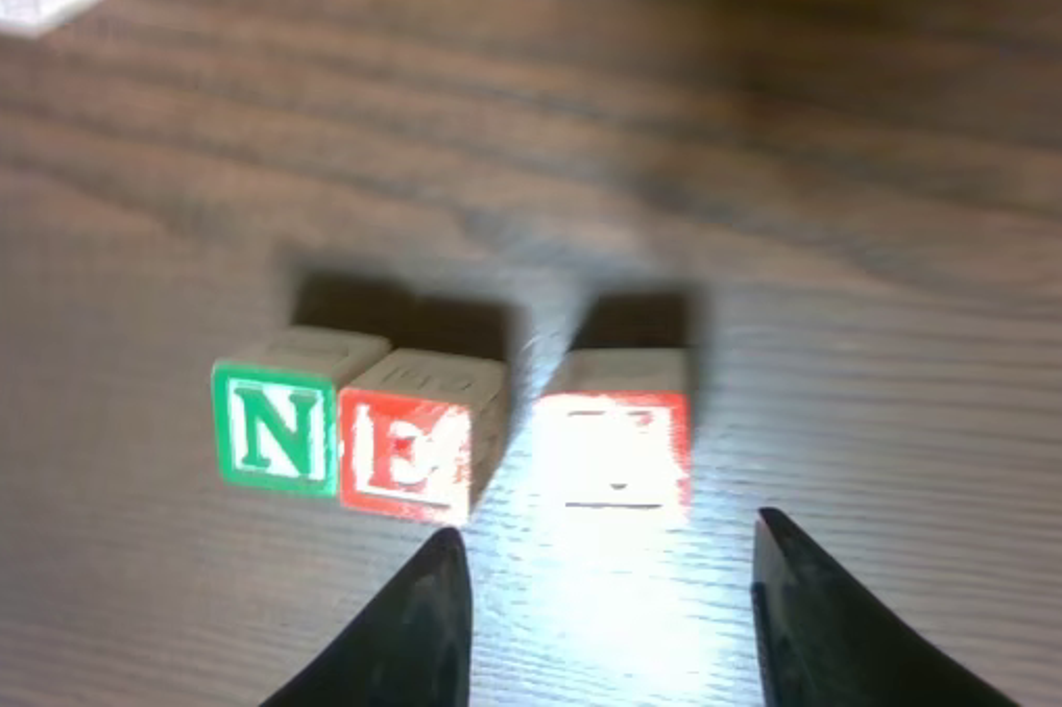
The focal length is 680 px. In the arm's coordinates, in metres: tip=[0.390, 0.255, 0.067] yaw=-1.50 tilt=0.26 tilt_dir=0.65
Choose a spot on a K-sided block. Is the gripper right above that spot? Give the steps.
K-sided block: pixel (610, 411)
Where the gripper would land: (625, 449)
Offset right in the picture ~ -0.002 m
Offset up in the picture ~ 0.008 m
Picture right, in the arm's axes = (cos(yaw), sin(yaw)) = (cos(-1.50), sin(-1.50)) = (0.071, -0.997)
Picture up, in the arm's axes = (-sin(yaw), cos(yaw)) = (0.997, 0.071)
Move = offset right * picture right + offset up * picture up = -0.002 * (0.071, -0.997) + 0.008 * (0.997, 0.071) = (0.008, 0.003) m
Goal = tip + move = (0.390, 0.255) + (0.008, 0.003) = (0.398, 0.258) m
Distance to move = sqrt(0.008**2 + 0.003**2) = 0.009 m
Lined up (within 0.02 m)? 0.009 < 0.02, so yes
